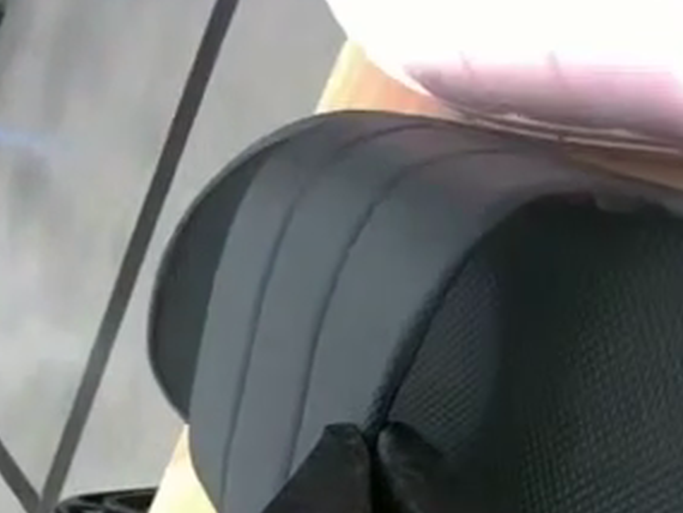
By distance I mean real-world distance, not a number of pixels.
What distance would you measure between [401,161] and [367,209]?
0.037 ft

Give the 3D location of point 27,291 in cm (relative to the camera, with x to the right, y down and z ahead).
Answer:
(-87.5, 9.7, 211.4)

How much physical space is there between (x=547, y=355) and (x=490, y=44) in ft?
0.190

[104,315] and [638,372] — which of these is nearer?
[638,372]

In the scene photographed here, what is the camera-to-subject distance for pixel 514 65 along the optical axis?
0.142 meters

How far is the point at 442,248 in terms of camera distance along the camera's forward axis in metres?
0.115

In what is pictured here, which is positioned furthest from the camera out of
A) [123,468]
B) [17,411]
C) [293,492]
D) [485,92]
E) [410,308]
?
[17,411]

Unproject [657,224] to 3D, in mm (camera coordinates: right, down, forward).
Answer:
(48, -5, 121)

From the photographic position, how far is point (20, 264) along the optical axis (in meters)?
2.162

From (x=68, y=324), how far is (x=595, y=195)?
198.9cm

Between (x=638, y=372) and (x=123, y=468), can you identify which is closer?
(x=638, y=372)

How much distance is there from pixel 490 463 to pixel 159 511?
0.159 meters

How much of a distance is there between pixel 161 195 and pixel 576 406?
5.699 ft

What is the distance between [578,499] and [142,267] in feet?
5.738

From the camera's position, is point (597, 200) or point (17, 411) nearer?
point (597, 200)

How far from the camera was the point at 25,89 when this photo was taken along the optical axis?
2.282m

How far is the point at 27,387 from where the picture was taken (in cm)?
204.5

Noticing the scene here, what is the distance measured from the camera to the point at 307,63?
1.563 meters

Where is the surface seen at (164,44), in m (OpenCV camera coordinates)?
(-0.424, -0.501, 1.874)

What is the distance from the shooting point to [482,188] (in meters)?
0.122

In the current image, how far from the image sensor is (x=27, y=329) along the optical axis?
208.5 cm

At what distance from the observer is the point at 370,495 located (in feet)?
0.276

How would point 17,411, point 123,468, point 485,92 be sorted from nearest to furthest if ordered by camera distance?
point 485,92
point 123,468
point 17,411
